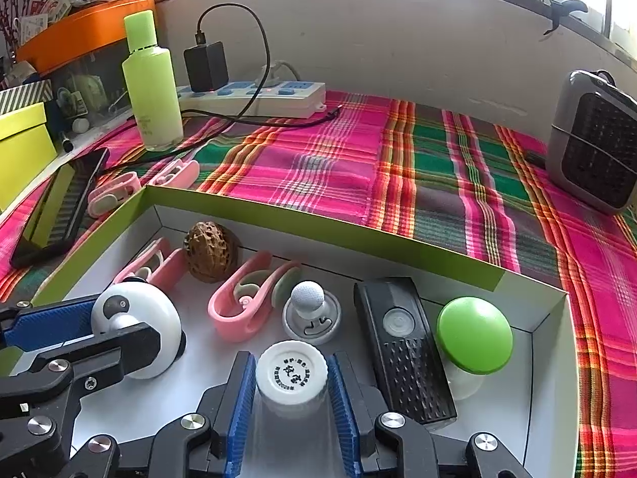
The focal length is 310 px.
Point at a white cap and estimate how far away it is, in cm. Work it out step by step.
Pixel: (292, 372)
Edges: (291, 340), (291, 418)
Span in pixels = 418 - 340 = 78 px
Actual span ≈ 2.9 cm
Distance = focal length × actual span / span in pixels = 310 × 2.9 / 78 = 11.5 cm
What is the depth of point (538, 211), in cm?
19.3
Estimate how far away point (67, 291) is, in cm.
13.9
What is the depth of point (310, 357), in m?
0.112
